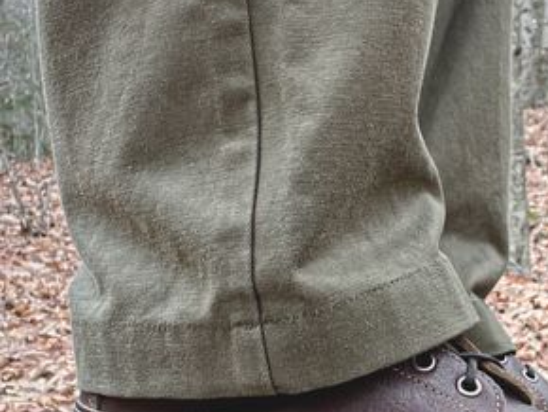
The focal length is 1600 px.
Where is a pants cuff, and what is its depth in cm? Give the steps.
Location: (278, 343)
Endpoints: (78, 373), (475, 312)
Apparent size = √((475 − 78)² + (373 − 312)²) = 402 px
True size ≈ 16.5 cm
Distance from the camera = focal length × true size / apparent size = 1600 × 16.5 / 402 = 65.7 cm
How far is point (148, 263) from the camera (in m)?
0.662
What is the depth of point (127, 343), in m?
0.664
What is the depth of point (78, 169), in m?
0.671
